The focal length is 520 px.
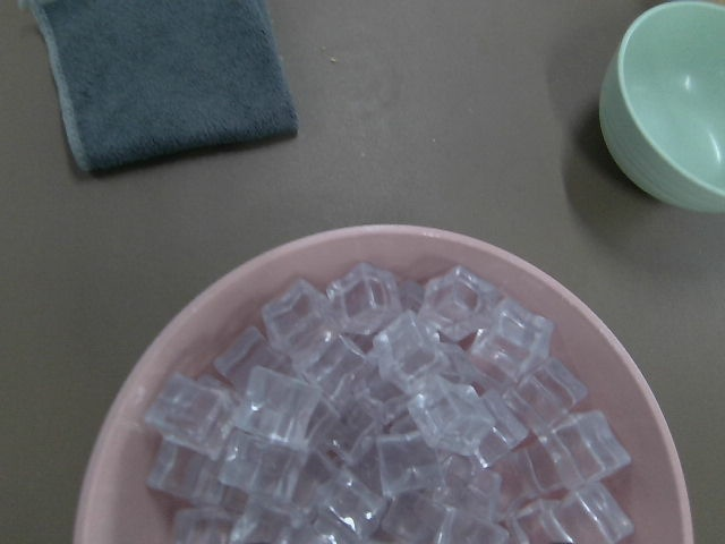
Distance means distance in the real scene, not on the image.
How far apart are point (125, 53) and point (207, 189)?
3.68 inches

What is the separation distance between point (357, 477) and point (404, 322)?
0.07 m

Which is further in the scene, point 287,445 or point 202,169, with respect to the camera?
point 202,169

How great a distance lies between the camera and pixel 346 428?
0.21 m

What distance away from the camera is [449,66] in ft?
1.12

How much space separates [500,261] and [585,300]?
13.4 centimetres

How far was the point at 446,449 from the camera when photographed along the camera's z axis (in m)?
0.21

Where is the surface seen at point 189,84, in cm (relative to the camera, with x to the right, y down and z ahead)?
(-10.0, -10.7, 30.0)

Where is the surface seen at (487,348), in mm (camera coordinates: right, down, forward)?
(51, 32, 214)

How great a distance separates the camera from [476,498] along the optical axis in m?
0.22

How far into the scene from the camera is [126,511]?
0.18 metres

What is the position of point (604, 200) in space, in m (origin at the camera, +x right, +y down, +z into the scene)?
(0.152, -0.044, 0.330)

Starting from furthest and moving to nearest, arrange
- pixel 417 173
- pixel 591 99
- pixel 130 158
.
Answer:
pixel 591 99 > pixel 417 173 > pixel 130 158

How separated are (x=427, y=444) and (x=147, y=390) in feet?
0.35

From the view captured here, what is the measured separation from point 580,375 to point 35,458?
0.25 meters

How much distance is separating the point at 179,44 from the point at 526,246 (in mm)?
237

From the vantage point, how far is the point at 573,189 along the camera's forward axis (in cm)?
32.9

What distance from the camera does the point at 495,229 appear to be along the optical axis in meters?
0.31

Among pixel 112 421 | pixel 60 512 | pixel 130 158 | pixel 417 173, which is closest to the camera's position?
pixel 112 421

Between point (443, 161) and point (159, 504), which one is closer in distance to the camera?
point (159, 504)

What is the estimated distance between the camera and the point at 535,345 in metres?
0.21

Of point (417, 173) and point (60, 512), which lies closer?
point (60, 512)

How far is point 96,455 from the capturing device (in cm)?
16.2
